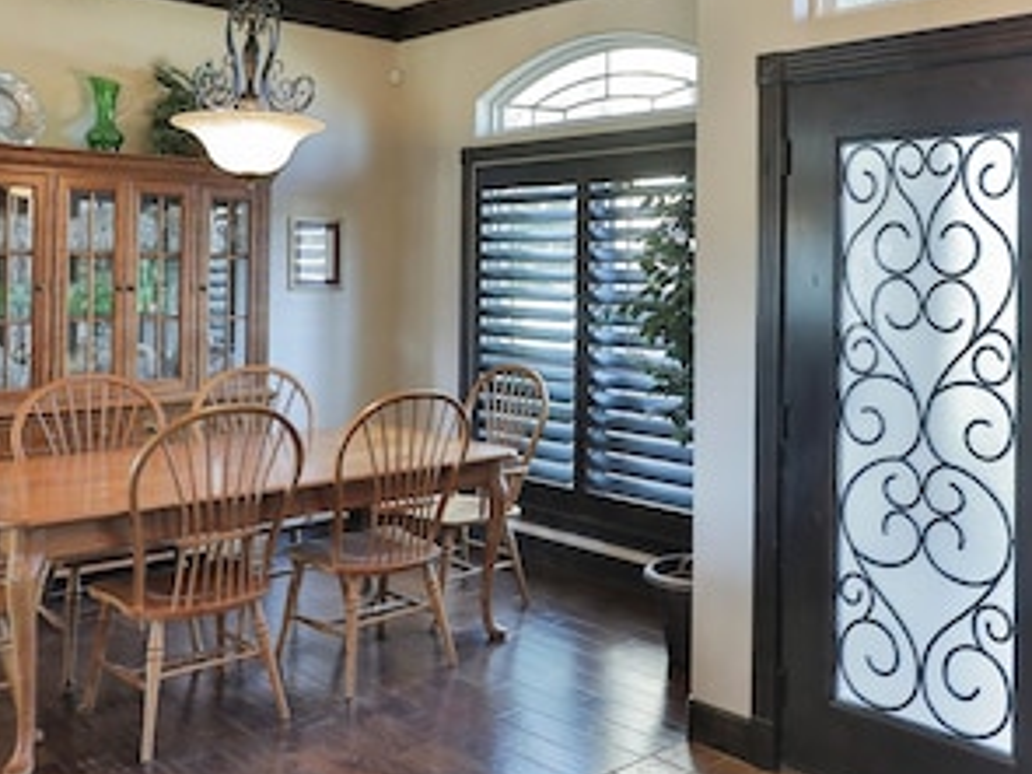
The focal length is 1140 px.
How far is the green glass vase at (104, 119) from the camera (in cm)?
522.3
